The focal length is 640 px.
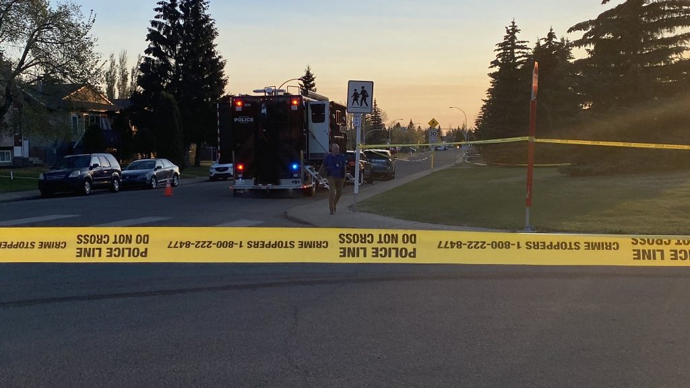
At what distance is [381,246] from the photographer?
9.02 metres

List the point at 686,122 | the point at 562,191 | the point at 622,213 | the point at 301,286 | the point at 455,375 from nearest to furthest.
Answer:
the point at 455,375, the point at 301,286, the point at 622,213, the point at 562,191, the point at 686,122

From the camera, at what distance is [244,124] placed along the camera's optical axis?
21.3m

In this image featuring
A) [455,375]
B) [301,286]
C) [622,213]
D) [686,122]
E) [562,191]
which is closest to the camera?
[455,375]

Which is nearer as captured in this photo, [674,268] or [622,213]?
[674,268]

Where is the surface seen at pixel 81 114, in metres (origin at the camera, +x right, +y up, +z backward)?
(-14.91, 4.52, -36.03)

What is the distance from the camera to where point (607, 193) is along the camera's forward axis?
18.3 m

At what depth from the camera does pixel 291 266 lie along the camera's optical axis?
8.53 meters

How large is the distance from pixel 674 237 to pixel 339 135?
1457cm

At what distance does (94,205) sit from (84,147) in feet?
102

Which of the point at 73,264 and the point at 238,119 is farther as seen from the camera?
the point at 238,119

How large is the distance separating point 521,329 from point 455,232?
3542 mm

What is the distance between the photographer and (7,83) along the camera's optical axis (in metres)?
29.2

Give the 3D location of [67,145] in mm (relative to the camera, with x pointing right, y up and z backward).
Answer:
(-23014, 3989, -52656)

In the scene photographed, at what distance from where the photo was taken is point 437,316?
601 cm

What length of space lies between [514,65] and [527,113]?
14.4 feet

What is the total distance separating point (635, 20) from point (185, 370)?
90.2 ft

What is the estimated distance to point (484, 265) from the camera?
8594mm

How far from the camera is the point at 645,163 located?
25.6 meters

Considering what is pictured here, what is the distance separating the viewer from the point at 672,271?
8.20m

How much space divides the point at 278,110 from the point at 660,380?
17845 millimetres

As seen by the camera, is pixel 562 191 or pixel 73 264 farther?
pixel 562 191

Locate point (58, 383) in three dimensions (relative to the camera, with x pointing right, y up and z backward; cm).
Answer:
(-195, -129, -433)
